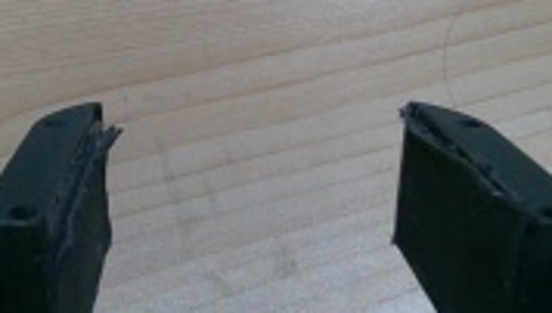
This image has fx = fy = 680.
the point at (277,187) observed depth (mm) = 172
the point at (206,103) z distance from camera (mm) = 182
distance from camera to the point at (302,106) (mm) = 186
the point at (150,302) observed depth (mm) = 151
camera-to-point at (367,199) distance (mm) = 174
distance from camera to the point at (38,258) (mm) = 72
